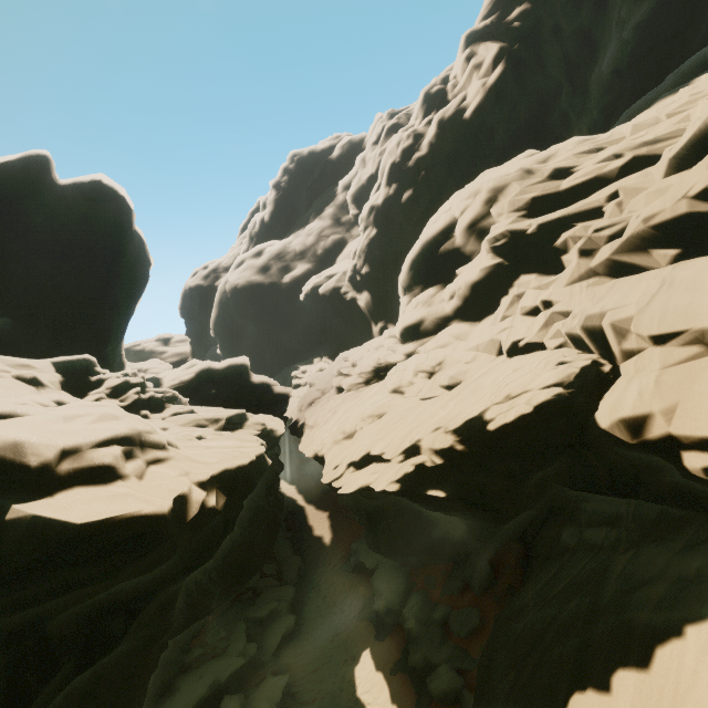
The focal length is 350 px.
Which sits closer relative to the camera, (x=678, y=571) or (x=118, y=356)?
(x=678, y=571)

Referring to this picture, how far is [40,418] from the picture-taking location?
22.9 feet

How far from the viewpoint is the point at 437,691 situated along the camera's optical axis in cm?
1434

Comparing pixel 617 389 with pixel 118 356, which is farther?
pixel 118 356

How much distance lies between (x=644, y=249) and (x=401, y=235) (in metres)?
35.3

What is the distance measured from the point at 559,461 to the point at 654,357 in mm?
5226

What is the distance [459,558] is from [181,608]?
13575 millimetres

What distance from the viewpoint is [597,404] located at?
11.4 m

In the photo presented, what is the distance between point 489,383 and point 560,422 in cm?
336

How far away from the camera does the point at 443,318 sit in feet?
82.1

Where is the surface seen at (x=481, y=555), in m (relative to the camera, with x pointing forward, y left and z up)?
(17.19, -6.20, -9.80)

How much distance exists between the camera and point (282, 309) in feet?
220

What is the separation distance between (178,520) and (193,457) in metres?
2.91

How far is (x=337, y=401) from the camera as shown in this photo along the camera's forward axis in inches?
1074

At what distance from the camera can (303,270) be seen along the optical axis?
67188 mm

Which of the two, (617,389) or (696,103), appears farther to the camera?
(696,103)

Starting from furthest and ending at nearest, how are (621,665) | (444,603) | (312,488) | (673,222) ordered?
(312,488) → (444,603) → (673,222) → (621,665)

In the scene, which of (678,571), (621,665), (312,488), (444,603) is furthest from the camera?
(312,488)

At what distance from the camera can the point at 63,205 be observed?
32469 mm

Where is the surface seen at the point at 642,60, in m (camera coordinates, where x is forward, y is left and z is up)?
(39.56, -32.21, 32.82)

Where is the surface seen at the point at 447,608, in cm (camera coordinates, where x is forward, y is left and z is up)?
(1752, -463, -1262)

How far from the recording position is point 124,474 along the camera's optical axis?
6633mm

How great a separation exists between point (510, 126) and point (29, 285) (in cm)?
4862
